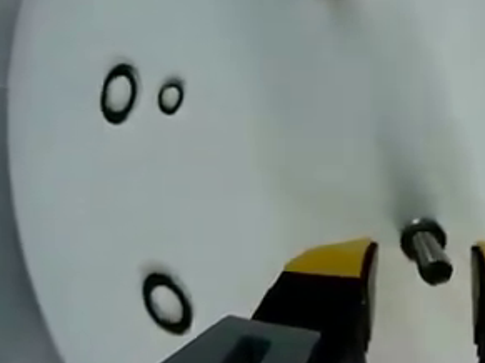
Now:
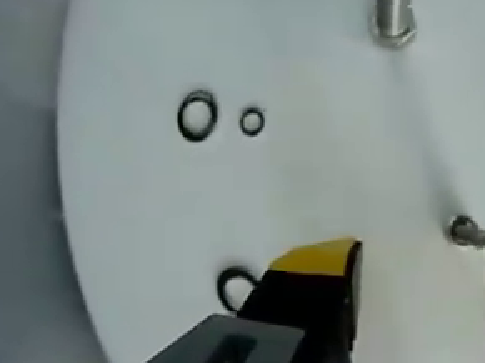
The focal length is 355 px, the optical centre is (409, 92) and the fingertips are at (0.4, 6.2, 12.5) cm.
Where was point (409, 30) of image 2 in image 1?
out of view
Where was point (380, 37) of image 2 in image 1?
out of view
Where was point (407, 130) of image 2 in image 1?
[354, 97]
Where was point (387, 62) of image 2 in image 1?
[330, 11]
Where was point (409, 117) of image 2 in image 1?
[356, 80]
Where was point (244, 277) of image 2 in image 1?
[167, 283]
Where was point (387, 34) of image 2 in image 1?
out of view
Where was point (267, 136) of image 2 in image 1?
[187, 111]
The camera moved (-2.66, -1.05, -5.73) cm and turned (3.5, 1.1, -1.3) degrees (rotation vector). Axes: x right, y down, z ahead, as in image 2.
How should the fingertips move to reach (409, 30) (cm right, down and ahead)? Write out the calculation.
Same point in image 1: out of view, so can't triangulate
Estimated depth ≈ 22.2 cm
Right of the camera = (x - centre x) × depth / focal length = (409 - 409) × 22.2 / 355 = 0.0 cm
Down from the camera = (y - centre y) × depth / focal length = (30 - 92) × 22.2 / 355 = -3.9 cm
From the fingertips = (right, down, depth) - fingertips = (0.0, -3.9, 22.2) - (0.4, 6.2, 12.5) = (-0.4, -10.1, 9.7) cm
Would closing now pinch that exact spot? no
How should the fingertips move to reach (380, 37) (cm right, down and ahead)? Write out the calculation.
Same point in image 1: out of view, so can't triangulate
Estimated depth ≈ 22.5 cm
Right of the camera = (x - centre x) × depth / focal length = (380 - 409) × 22.5 / 355 = -1.8 cm
Down from the camera = (y - centre y) × depth / focal length = (37 - 92) × 22.5 / 355 = -3.5 cm
From the fingertips = (right, down, depth) - fingertips = (-1.8, -3.5, 22.5) - (0.4, 6.2, 12.5) = (-2.2, -9.7, 10.0) cm
Would closing now pinch that exact spot? no
